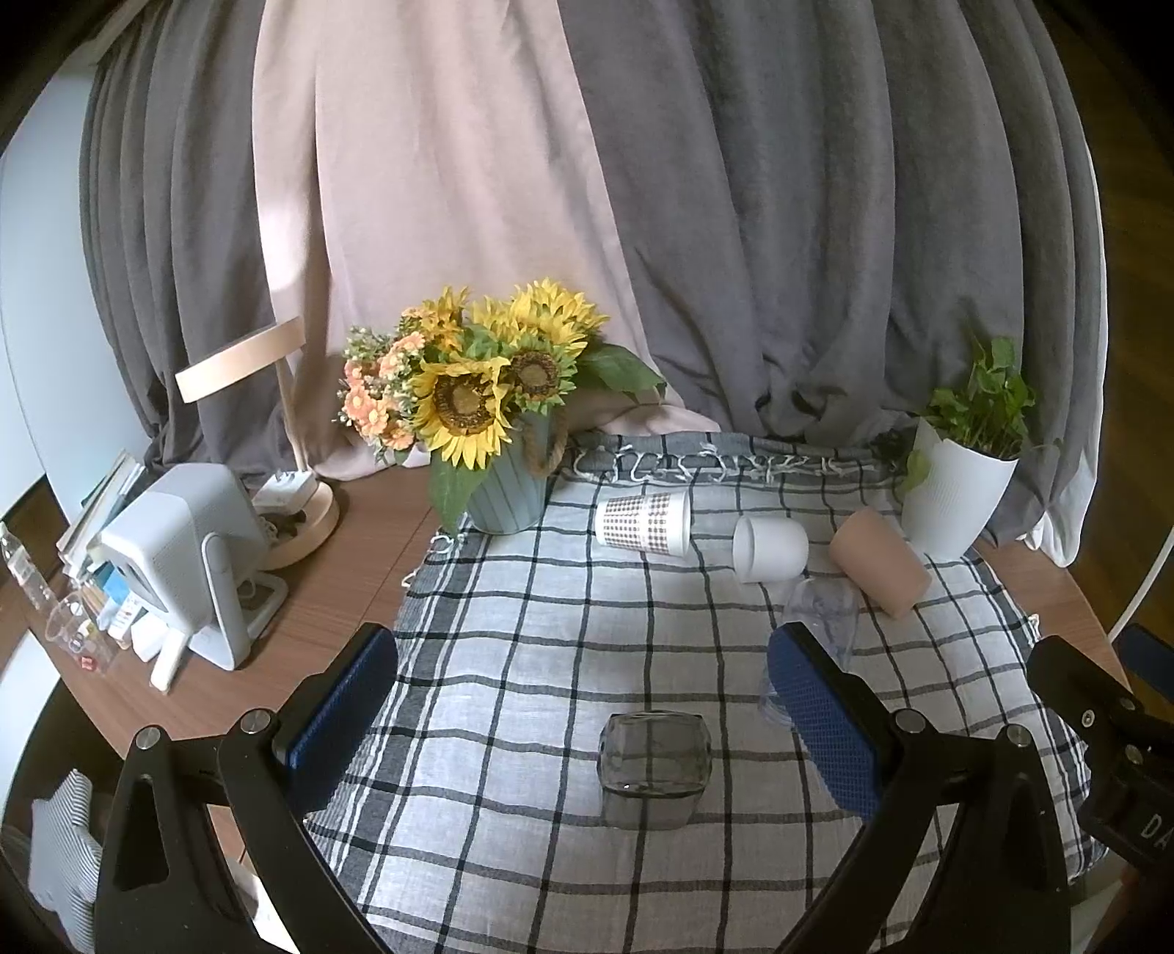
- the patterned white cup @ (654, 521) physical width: 5.6 cm
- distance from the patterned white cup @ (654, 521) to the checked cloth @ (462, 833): 32.8 cm
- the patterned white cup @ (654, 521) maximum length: 10.0 cm
